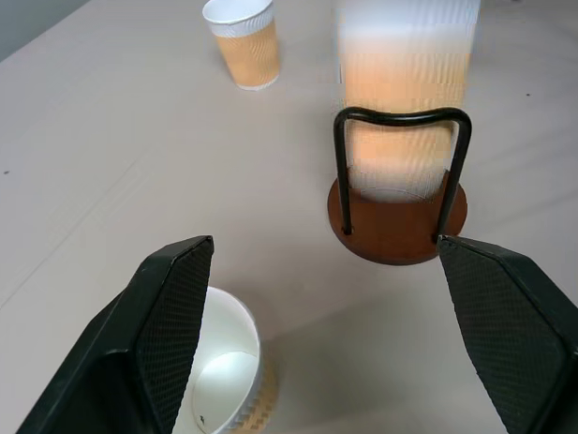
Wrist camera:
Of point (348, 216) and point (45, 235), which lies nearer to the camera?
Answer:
Between point (348, 216) and point (45, 235), the one that comes first in depth is point (348, 216).
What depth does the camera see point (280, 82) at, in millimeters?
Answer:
From where the picture was taken, point (280, 82) is about 414 mm away.
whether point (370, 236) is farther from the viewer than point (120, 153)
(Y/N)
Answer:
N.
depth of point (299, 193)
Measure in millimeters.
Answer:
Point (299, 193) sits 317 mm from the camera.
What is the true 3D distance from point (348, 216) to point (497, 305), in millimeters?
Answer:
The Euclidean distance from point (348, 216) to point (497, 305) measures 186 mm.
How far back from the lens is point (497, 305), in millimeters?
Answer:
Point (497, 305) lies at roughly 76 mm from the camera.
